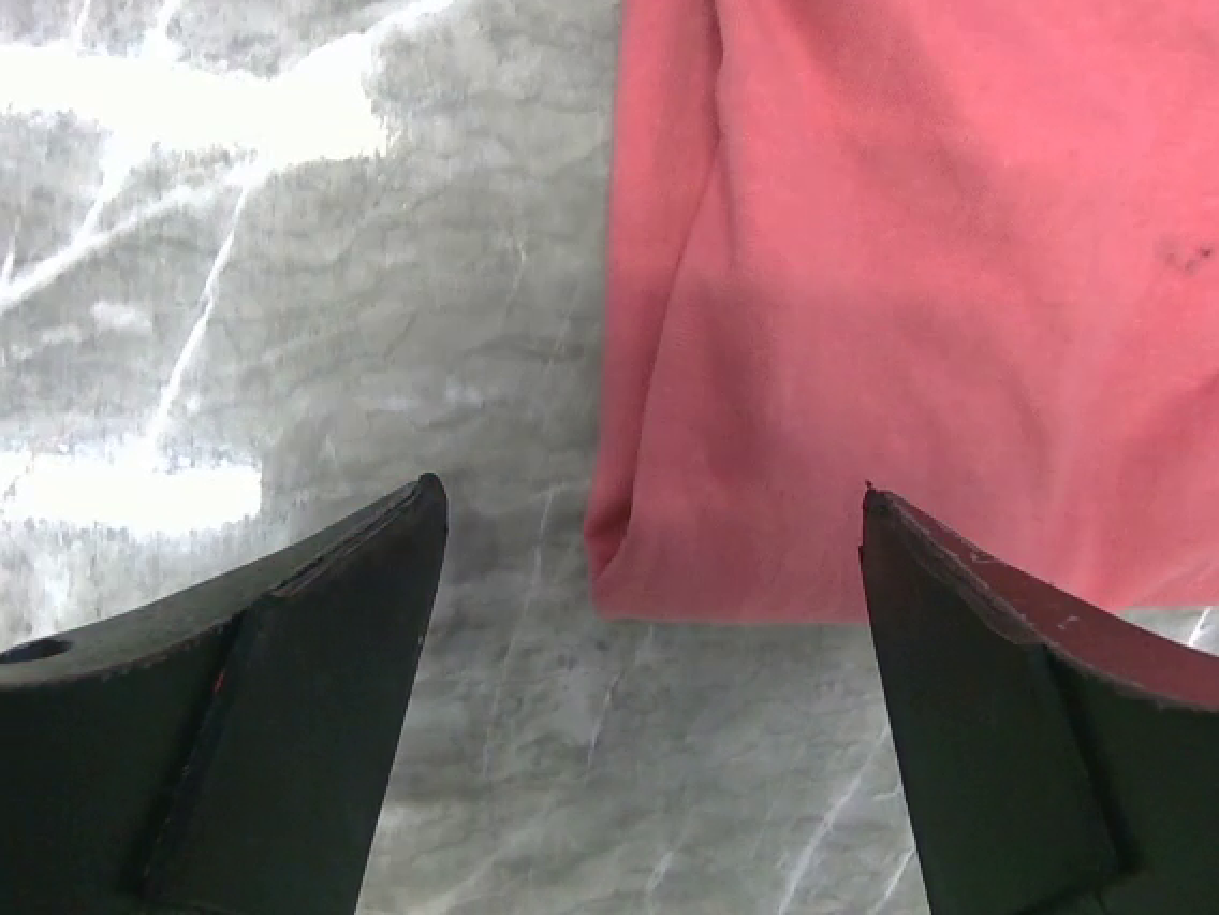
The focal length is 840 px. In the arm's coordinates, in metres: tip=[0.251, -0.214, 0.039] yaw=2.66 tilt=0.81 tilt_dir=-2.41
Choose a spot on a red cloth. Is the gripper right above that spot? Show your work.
Red cloth: pixel (994, 183)
Going straight down, the gripper lands at: (609, 471)
Offset right in the picture ≈ 0.083 m
Offset up in the picture ≈ 0.061 m
Picture right, in the arm's axes = (cos(yaw), sin(yaw)) = (cos(2.66), sin(2.66)) = (-0.886, 0.463)
Picture up, in the arm's axes = (-sin(yaw), cos(yaw)) = (-0.463, -0.886)
Move = offset right · picture right + offset up · picture up = 0.083 · (-0.886, 0.463) + 0.061 · (-0.463, -0.886) = (-0.102, -0.016) m
Target = tip + move = (0.251, -0.214) + (-0.102, -0.016) = (0.149, -0.230) m
Length of the move = √((-0.102)² + (-0.016)²) = 0.103 m
Lined up (within 0.02 m)? 0.103 ≥ 0.02, so no
